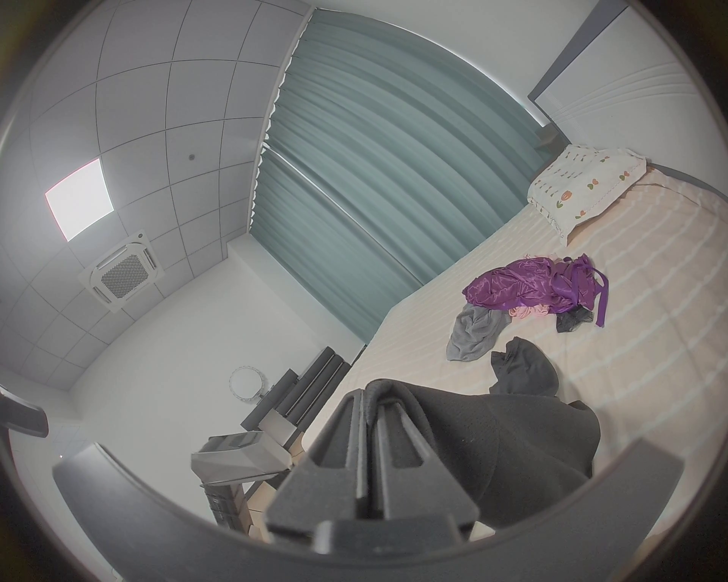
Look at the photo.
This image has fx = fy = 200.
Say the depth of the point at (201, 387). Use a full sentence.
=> The point at (201, 387) has a depth from the camera of 208.7 cm.
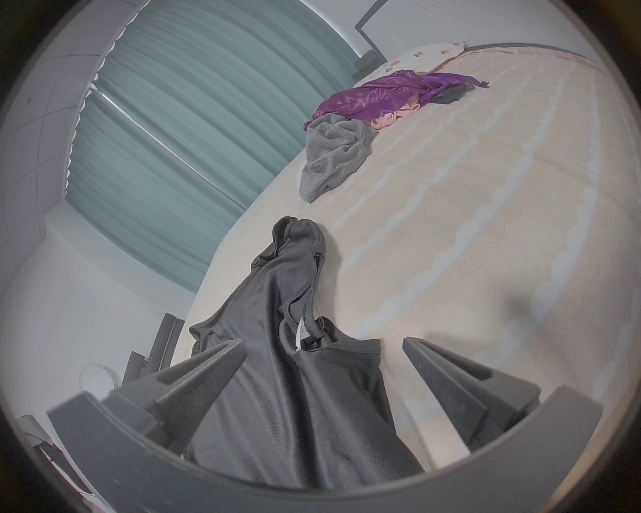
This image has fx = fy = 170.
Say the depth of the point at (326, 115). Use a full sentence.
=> The point at (326, 115) has a depth from the camera of 31.4 cm.
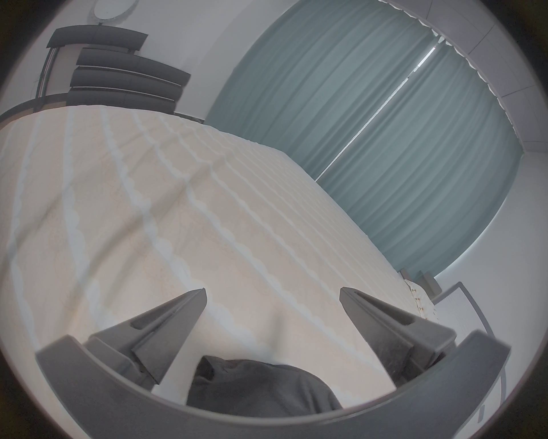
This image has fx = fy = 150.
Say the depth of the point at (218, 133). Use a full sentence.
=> The point at (218, 133) has a depth from the camera of 45.3 cm.
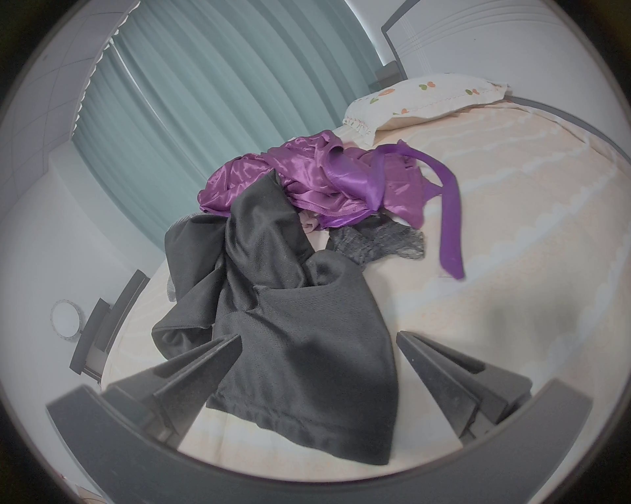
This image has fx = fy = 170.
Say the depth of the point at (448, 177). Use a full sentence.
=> The point at (448, 177) has a depth from the camera of 14.0 cm.
